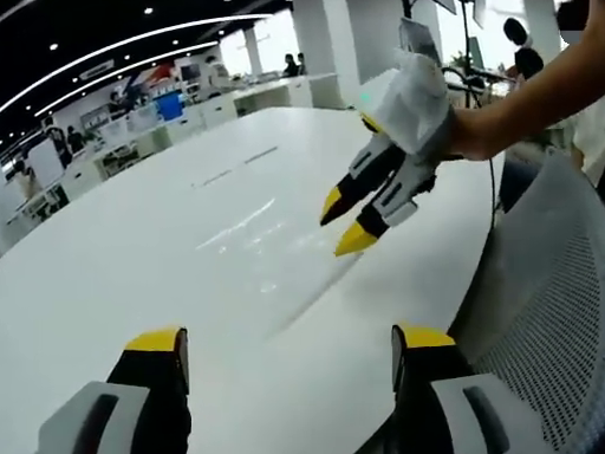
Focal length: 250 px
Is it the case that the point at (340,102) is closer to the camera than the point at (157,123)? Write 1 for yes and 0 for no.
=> 0
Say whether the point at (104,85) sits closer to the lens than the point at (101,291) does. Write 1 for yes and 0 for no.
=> 0
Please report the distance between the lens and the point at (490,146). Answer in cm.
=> Somewhere near 19cm.
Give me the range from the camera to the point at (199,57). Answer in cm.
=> It's 466cm away.
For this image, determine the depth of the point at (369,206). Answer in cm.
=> About 24cm from the camera.
